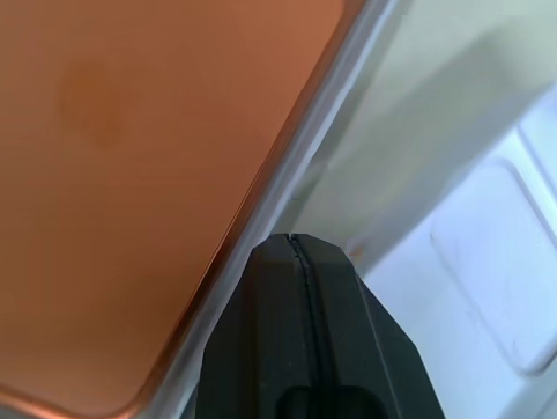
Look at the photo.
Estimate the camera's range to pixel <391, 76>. 14.9 centimetres.
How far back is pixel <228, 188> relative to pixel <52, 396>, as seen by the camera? 2.1 centimetres.
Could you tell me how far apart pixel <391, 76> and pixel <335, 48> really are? 3.6 centimetres.
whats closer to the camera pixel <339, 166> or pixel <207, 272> Pixel <207, 272>.
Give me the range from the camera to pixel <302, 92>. 11.5 centimetres.
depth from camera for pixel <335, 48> 12.1 centimetres.
